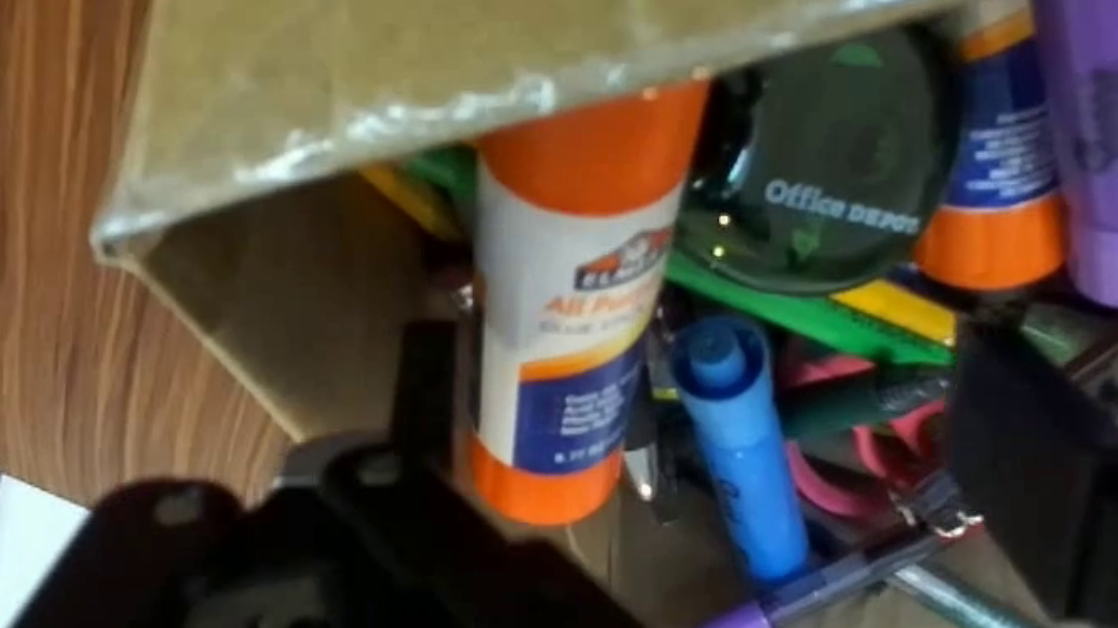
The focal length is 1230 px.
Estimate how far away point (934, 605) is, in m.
0.301
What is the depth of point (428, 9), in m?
0.129
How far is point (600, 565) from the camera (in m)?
0.307
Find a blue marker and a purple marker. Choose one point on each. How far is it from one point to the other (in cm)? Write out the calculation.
Blue marker: pixel (723, 355), depth ≈ 22.3 cm
Purple marker: pixel (1103, 12), depth ≈ 15.6 cm
Offset in the image plane ≈ 6.1 cm
Depth offset = 22.3 - 15.6 = 6.7 cm
Total distance = √(offset in the image plane² + depth offset²) = √(6.1² + 6.7²) = 9.1 cm
